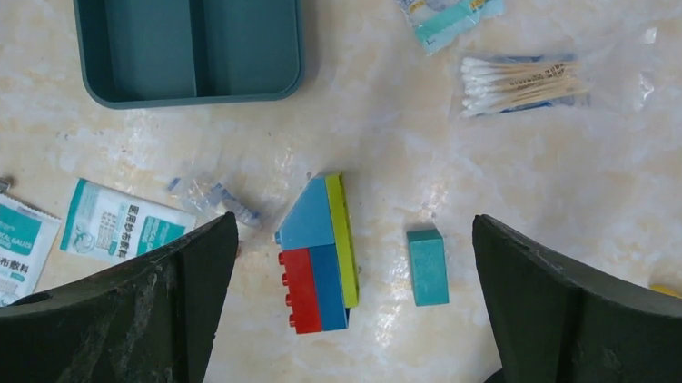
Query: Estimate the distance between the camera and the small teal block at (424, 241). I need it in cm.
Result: 28.4
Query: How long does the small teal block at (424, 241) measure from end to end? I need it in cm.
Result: 5.4
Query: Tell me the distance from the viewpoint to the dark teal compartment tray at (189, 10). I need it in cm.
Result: 27.7
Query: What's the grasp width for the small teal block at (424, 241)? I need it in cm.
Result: 2.5
